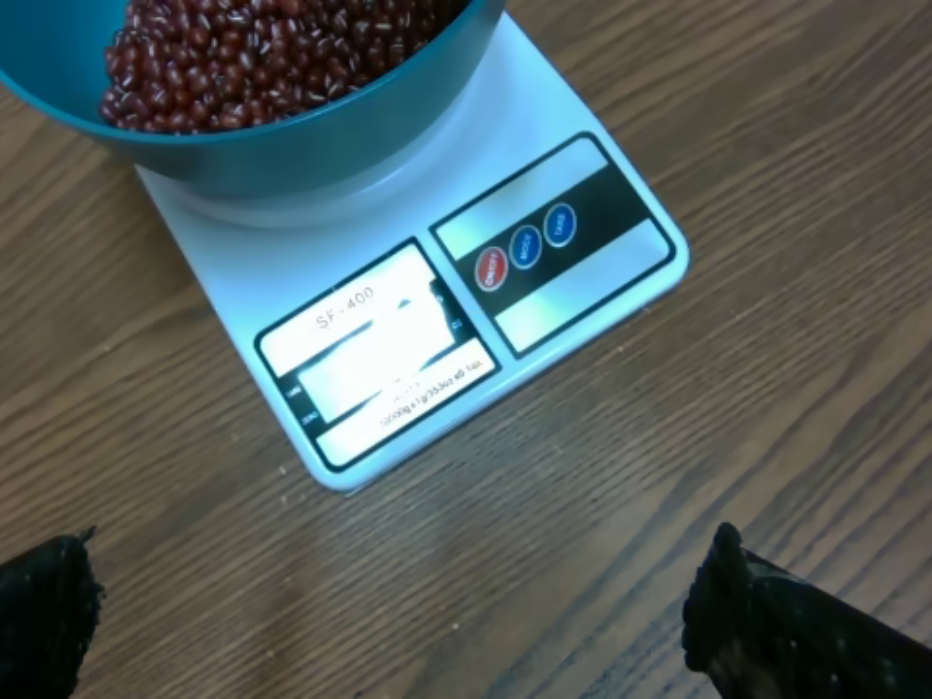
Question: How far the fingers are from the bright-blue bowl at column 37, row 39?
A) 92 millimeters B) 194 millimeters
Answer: B)

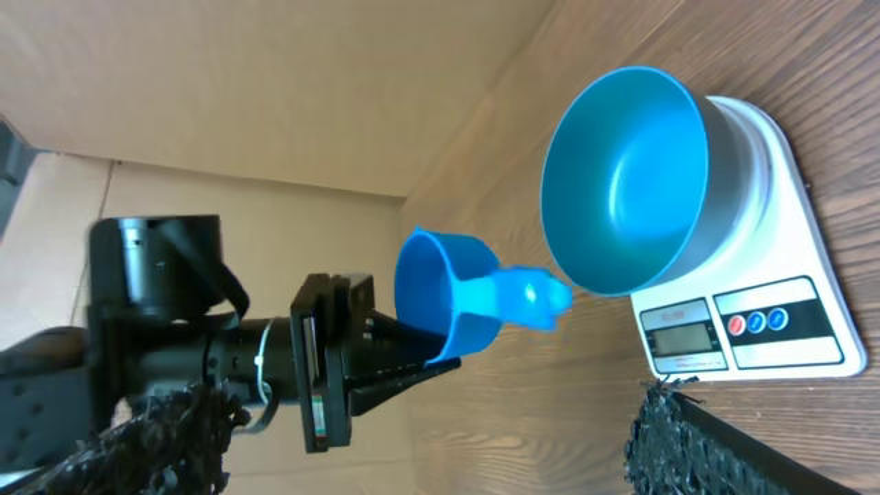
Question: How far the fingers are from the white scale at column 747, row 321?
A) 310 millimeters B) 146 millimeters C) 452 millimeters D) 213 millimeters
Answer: A)

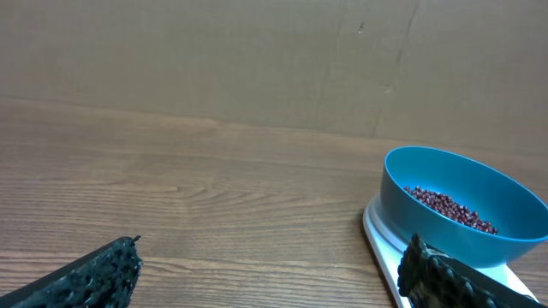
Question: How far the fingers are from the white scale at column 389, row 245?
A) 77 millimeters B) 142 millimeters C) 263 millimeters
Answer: C)

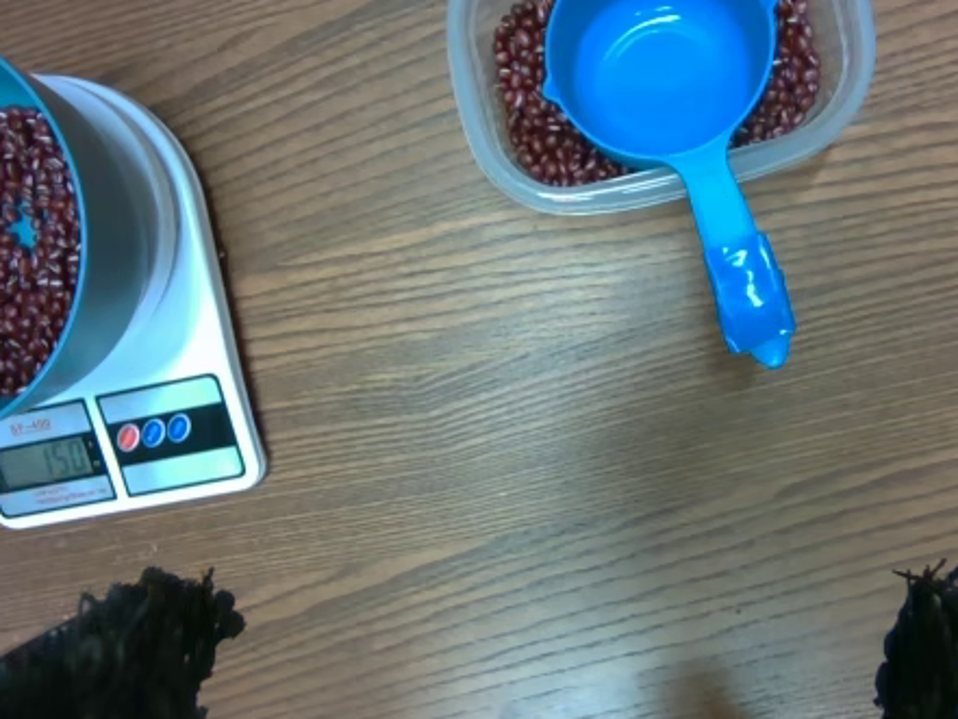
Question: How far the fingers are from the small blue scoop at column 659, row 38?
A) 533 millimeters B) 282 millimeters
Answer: B)

